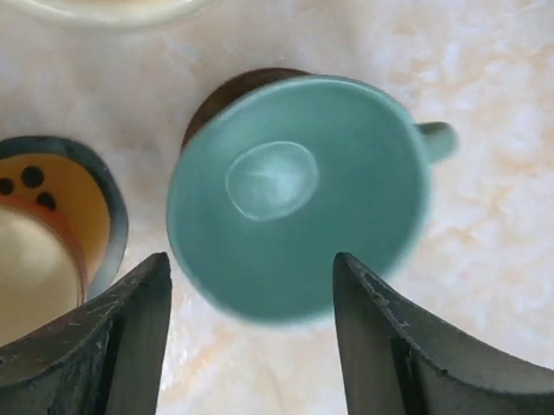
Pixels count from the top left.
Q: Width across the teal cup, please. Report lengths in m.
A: 0.09 m
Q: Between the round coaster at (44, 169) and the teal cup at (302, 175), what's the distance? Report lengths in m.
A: 0.11 m
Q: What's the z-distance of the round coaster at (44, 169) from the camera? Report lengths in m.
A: 0.23 m
